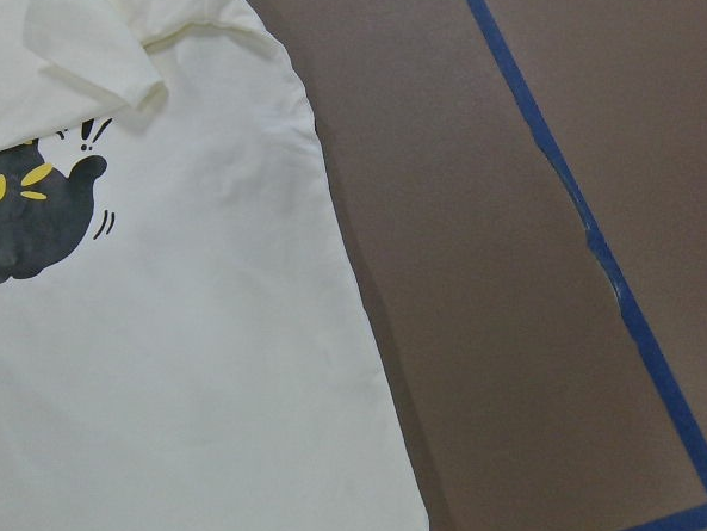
In this image, the depth of the point at (464, 366) is roughly 30 cm.
The distance between the lens and the point at (36, 137) is 40 cm.
The range from the camera to the point at (461, 248) is 31 cm.
The depth of the point at (544, 96) is 32 cm.
Measured from the camera, the point at (311, 156) is 35 cm away.
Measured from the camera, the point at (661, 68) is 30 cm away.
In camera coordinates, the point at (140, 192) has a depth of 37 cm.
